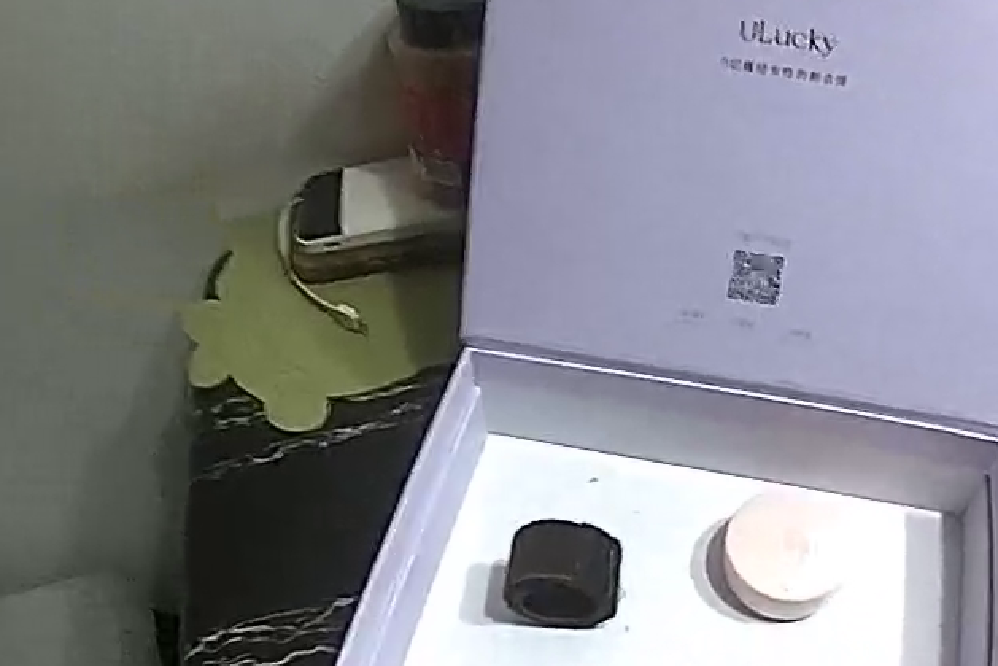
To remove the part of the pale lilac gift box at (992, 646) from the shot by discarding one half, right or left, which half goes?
right

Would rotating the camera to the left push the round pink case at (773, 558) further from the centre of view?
yes

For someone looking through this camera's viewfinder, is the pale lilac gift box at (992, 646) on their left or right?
right

